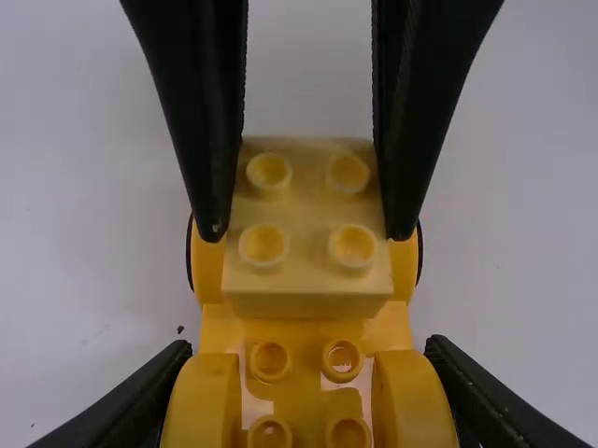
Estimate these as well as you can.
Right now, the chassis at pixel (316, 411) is 17 millimetres from the gripper tips.
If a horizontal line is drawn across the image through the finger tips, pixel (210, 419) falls below it.
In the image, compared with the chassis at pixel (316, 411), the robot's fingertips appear higher.
